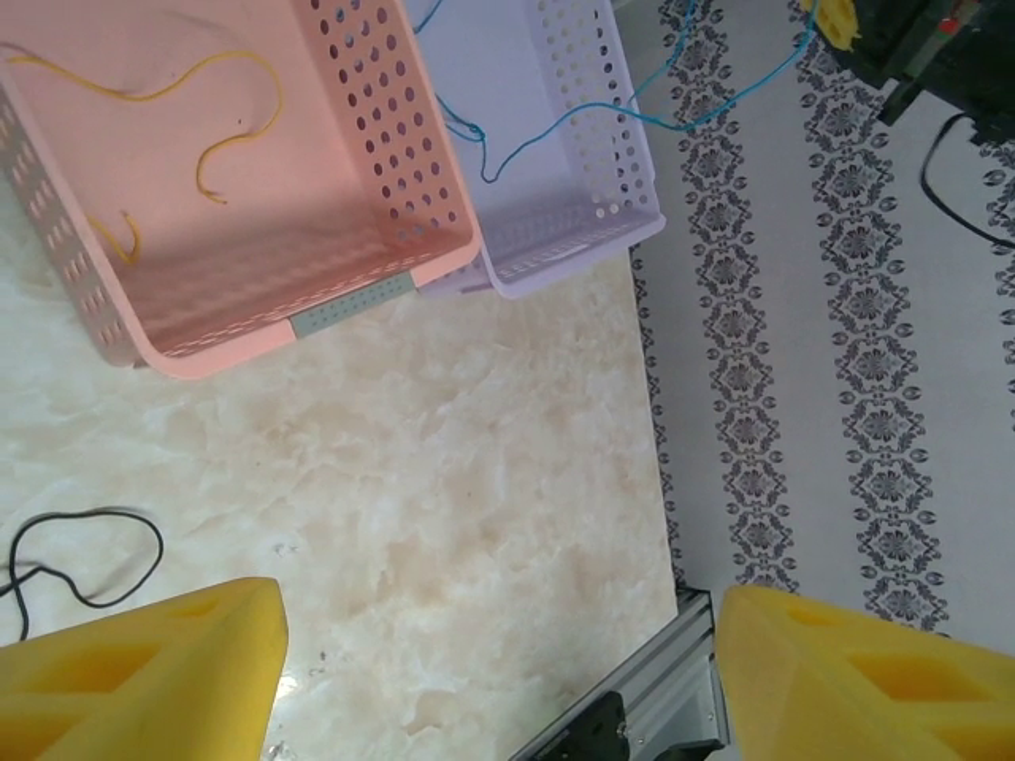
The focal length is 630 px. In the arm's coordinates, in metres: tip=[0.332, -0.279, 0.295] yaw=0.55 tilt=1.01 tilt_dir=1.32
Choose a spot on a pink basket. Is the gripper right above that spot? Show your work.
Pink basket: pixel (346, 213)
Where the gripper would land: (32, 532)
Offset right in the picture ~ 0.146 m
Offset up in the picture ~ 0.199 m
Picture right, in the arm's axes = (cos(yaw), sin(yaw)) = (cos(0.55), sin(0.55)) = (0.853, 0.523)
Picture up, in the arm's axes = (-sin(yaw), cos(yaw)) = (-0.523, 0.853)
Move = offset right * picture right + offset up * picture up = 0.146 * (0.853, 0.523) + 0.199 * (-0.523, 0.853) = (0.020, 0.246) m
Target = tip + move = (0.332, -0.279) + (0.020, 0.246) = (0.352, -0.033) m
Distance to move = sqrt(0.020**2 + 0.246**2) = 0.247 m
Lined up (within 0.02 m)? 0.247 >= 0.02, so no
